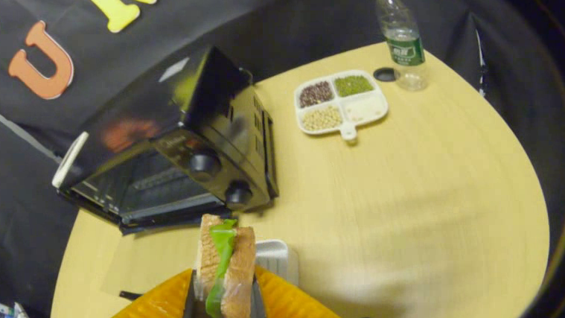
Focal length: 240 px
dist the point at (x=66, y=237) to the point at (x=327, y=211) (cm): 103.2
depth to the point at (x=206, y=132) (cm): 21.3
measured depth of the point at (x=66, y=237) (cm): 63.4
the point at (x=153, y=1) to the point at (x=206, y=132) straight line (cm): 50.8
